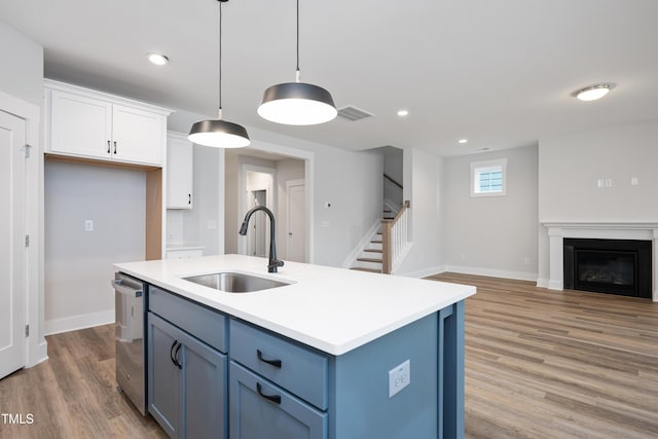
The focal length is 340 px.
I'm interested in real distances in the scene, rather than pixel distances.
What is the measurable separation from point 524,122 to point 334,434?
17.5 ft

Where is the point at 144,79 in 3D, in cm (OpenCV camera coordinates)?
(-188, -142, 347)

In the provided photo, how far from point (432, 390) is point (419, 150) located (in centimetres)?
605

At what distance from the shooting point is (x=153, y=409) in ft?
6.42

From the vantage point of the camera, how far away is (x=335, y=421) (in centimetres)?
97

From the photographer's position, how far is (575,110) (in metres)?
4.47

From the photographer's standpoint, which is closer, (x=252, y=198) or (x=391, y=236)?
(x=391, y=236)

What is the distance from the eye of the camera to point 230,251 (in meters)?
7.35

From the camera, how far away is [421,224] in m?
7.03

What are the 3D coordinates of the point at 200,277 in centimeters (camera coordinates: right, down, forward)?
(-81, 37, 217)

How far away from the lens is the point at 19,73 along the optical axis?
8.64ft

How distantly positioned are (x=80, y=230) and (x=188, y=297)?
291cm

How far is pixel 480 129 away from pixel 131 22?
4772 mm

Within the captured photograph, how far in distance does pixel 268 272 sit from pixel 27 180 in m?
2.20

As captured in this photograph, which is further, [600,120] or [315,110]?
[600,120]

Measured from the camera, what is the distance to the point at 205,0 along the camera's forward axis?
7.37ft

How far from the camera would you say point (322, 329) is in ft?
3.46

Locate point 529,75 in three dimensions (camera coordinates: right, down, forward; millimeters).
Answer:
(1990, -1425, 3375)

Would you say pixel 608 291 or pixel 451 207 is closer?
pixel 608 291

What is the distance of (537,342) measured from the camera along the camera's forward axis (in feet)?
11.0

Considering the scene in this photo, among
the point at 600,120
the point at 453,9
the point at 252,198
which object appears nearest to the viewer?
the point at 453,9

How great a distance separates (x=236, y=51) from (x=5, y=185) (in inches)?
80.5

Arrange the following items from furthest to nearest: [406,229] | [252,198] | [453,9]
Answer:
[252,198] > [406,229] > [453,9]
